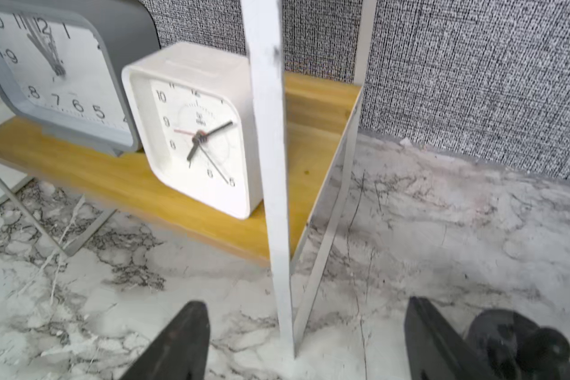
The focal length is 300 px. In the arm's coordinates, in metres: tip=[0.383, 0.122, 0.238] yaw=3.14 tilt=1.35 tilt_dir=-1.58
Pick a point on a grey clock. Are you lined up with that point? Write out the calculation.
Grey clock: at (42, 56)
Going straight down, the gripper lands: below the image
Offset right in the image ≈ -0.193 m
Offset up in the image ≈ 0.166 m
Image right, in the arm's axes = (cos(yaw), sin(yaw)) = (cos(3.14), sin(3.14)) = (-1.000, 0.002)
Image up, in the arm's axes = (-sin(yaw), cos(yaw)) = (-0.002, -1.000)
Move = offset right × image right + offset up × image up = -0.193 × (-1.000, 0.002) + 0.166 × (-0.002, -1.000) = (0.193, -0.166) m
Target = tip + move = (0.383, 0.122) + (0.193, -0.166) = (0.576, -0.044) m
Length of the move = √(0.193² + (-0.166)²) = 0.255 m
Lined up (within 0.02 m)? 0.255 ≥ 0.02, so no
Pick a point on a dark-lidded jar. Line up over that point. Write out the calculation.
Dark-lidded jar: at (527, 358)
Going straight down, the gripper lands: below the image
Offset right in the image ≈ 0.128 m
Offset up in the image ≈ 0.023 m
Image right, in the arm's axes = (cos(yaw), sin(yaw)) = (cos(3.14), sin(3.14)) = (-1.000, 0.002)
Image up, in the arm's axes = (-sin(yaw), cos(yaw)) = (-0.002, -1.000)
Move = offset right × image right + offset up × image up = 0.128 × (-1.000, 0.002) + 0.023 × (-0.002, -1.000) = (-0.128, -0.023) m
Target = tip + move = (0.383, 0.122) + (-0.128, -0.023) = (0.255, 0.099) m
Length of the move = √((-0.128)² + (-0.023)²) = 0.130 m
Lined up before moving (within 0.02 m)? 0.130 ≥ 0.02, so no
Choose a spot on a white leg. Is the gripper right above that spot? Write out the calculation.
White leg: at (259, 24)
Going straight down, the gripper lands: below the image
Offset right in the image ≈ -0.014 m
Offset up in the image ≈ 0.041 m
Image right, in the arm's axes = (cos(yaw), sin(yaw)) = (cos(3.14), sin(3.14)) = (-1.000, 0.002)
Image up, in the arm's axes = (-sin(yaw), cos(yaw)) = (-0.002, -1.000)
Move = offset right × image right + offset up × image up = -0.014 × (-1.000, 0.002) + 0.041 × (-0.002, -1.000) = (0.014, -0.041) m
Target = tip + move = (0.383, 0.122) + (0.014, -0.041) = (0.397, 0.081) m
Length of the move = √(0.014² + (-0.041)²) = 0.043 m
Lined up (within 0.02 m)? 0.043 ≥ 0.02, so no
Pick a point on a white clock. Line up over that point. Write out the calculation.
White clock: at (193, 132)
Going straight down, the gripper lands: below the image
Offset right in the image ≈ -0.073 m
Offset up in the image ≈ 0.113 m
Image right, in the arm's axes = (cos(yaw), sin(yaw)) = (cos(3.14), sin(3.14)) = (-1.000, 0.002)
Image up, in the arm's axes = (-sin(yaw), cos(yaw)) = (-0.002, -1.000)
Move = offset right × image right + offset up × image up = -0.073 × (-1.000, 0.002) + 0.113 × (-0.002, -1.000) = (0.073, -0.113) m
Target = tip + move = (0.383, 0.122) + (0.073, -0.113) = (0.456, 0.009) m
Length of the move = √(0.073² + (-0.113)²) = 0.135 m
Lined up before moving (within 0.02 m)? 0.135 ≥ 0.02, so no
